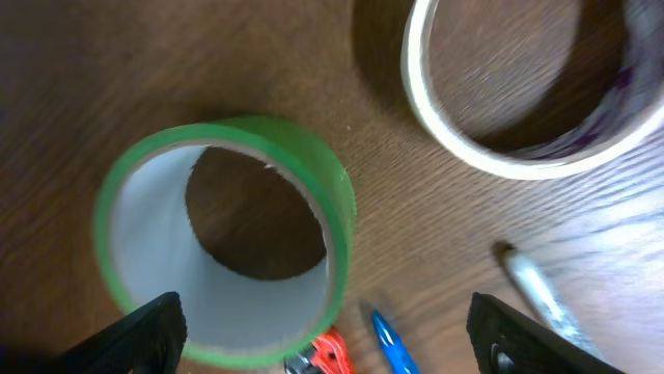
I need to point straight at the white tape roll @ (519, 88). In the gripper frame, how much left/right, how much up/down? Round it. The in-plane displacement from the gripper axis to the white tape roll @ (519, 88) amounts to 8 centimeters to the right and 5 centimeters up.
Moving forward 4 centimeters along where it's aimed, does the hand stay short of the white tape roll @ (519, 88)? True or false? True
